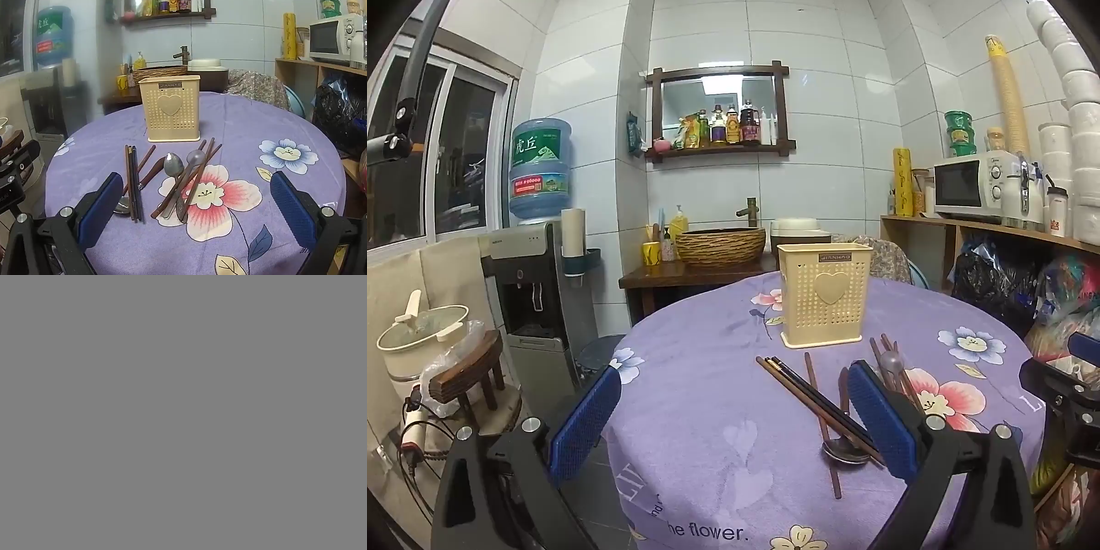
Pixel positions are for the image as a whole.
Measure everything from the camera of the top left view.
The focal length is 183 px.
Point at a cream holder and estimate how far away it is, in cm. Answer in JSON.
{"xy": [171, 108], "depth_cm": 42.3}
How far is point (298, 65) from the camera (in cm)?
130.0
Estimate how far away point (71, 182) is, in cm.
28.7
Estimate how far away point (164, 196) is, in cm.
27.4
